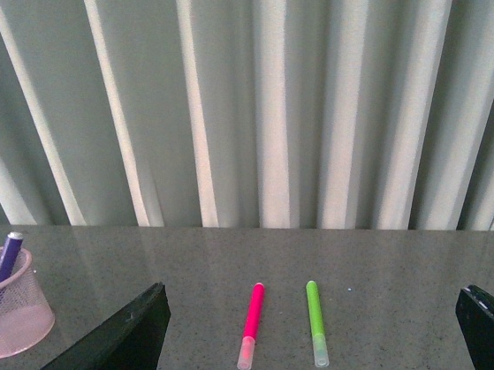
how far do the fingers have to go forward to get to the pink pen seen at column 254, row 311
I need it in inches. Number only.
10.0

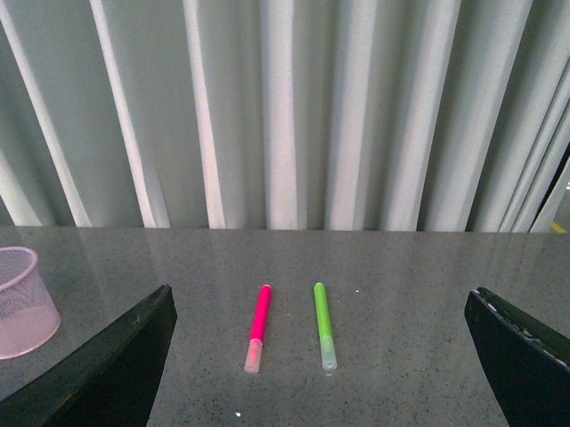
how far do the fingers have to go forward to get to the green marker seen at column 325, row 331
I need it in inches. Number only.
8.9

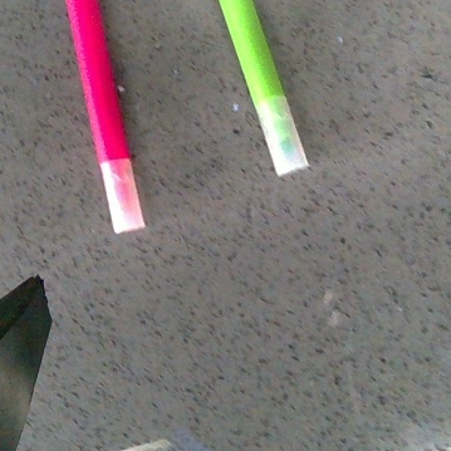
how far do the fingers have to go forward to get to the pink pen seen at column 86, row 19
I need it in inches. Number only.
7.1

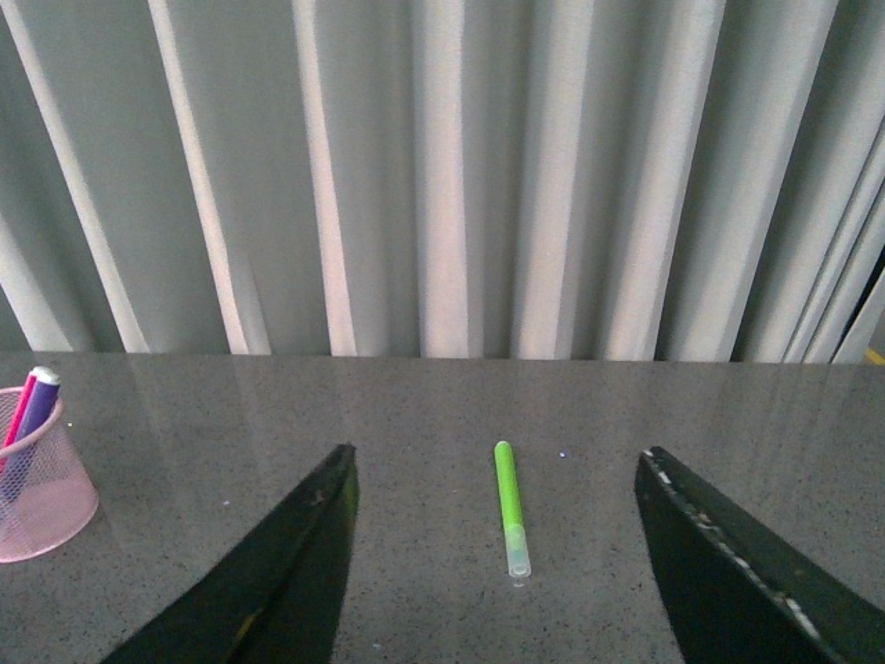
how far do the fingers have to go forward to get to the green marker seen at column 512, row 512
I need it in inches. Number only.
9.0

